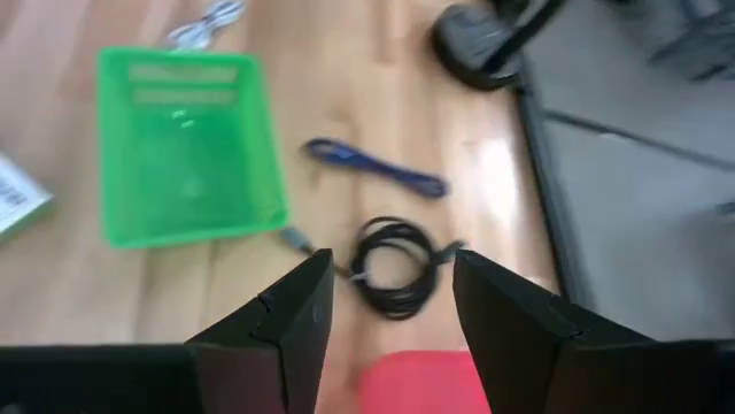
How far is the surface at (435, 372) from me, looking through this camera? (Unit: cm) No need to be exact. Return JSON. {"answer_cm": 32}
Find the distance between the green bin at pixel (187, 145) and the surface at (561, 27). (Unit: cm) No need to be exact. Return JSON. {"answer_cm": 272}
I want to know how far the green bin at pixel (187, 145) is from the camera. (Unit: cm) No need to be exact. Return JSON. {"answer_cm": 32}
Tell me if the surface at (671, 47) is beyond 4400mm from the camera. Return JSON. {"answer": false}
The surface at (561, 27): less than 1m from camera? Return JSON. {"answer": false}
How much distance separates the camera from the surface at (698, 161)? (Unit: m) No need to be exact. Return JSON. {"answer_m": 2.34}
